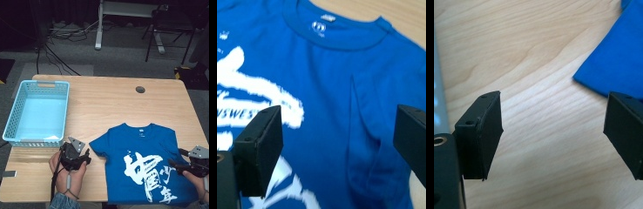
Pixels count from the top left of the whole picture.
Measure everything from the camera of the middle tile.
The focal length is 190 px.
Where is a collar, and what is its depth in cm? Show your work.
Pixel: (341, 33)
Opposite edges: (283, 15), (380, 40)
Size in pixels = sqrt((380 - 283)^2 + (40 - 15)^2) = 100 px
Physical size: about 11.7 cm
Distance = focal length * physical size / size in pixels = 190 * 11.7 / 100 = 22.2 cm
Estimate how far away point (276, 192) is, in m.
0.12
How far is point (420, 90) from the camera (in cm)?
17.3
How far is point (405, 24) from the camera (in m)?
0.23
